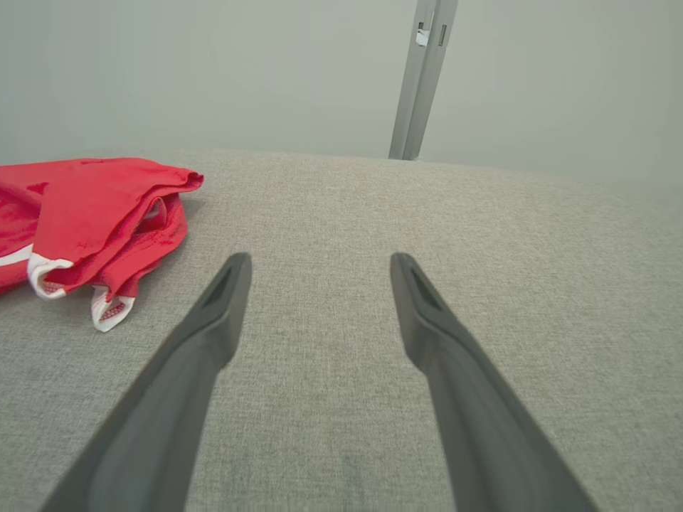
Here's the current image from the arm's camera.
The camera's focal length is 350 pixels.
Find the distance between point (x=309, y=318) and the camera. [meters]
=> 0.217 meters.
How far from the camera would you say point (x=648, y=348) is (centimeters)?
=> 23.1 centimeters.
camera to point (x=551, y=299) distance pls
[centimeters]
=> 25.4 centimeters.
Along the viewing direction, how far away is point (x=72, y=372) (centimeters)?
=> 17.3 centimeters.
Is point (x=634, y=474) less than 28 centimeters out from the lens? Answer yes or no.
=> Yes.
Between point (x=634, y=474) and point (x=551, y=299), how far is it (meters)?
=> 0.110 meters.
